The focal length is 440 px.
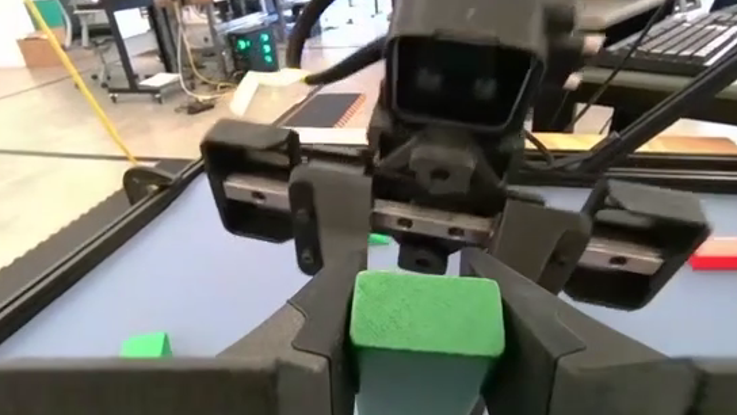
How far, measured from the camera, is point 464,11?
13.6cm

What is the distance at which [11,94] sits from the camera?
4.37 m

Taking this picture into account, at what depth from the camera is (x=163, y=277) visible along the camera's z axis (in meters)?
0.42

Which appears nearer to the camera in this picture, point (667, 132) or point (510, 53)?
point (510, 53)

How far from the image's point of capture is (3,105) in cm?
412.2

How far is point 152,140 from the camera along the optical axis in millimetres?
3129

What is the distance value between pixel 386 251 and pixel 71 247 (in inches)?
81.60

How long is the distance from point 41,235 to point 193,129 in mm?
1395

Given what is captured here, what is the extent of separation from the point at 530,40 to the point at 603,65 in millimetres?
683

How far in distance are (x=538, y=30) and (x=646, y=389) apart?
4.79 inches

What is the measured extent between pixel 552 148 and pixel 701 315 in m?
0.31

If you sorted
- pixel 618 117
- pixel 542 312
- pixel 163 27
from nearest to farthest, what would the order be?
1. pixel 542 312
2. pixel 618 117
3. pixel 163 27

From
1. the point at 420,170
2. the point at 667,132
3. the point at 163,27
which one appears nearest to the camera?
the point at 420,170

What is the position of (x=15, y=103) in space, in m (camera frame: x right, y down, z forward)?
(-3.367, -0.989, 4.136)

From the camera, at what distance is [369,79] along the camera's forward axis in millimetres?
3969

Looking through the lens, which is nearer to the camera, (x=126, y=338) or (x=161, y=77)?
(x=126, y=338)

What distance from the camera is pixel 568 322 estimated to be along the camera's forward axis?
6.8 cm

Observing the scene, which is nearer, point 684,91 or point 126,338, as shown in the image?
point 126,338

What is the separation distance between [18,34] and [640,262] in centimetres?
619.1

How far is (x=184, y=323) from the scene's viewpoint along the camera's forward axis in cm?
36.7

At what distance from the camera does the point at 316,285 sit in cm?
8.5

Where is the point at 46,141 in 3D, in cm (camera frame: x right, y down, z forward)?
(-241.0, -49.2, 325.5)

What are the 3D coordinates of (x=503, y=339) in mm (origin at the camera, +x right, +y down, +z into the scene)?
(23, 22, 74)
